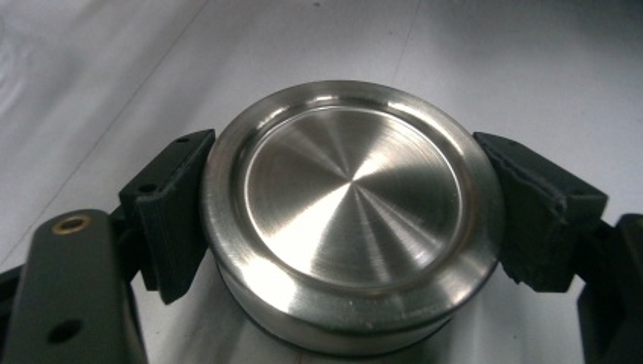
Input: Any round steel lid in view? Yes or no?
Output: Yes.
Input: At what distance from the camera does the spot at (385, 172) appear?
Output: About 3.2 in.
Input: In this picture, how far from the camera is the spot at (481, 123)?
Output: About 5.0 in.
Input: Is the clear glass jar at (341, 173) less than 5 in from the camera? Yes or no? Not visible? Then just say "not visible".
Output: not visible
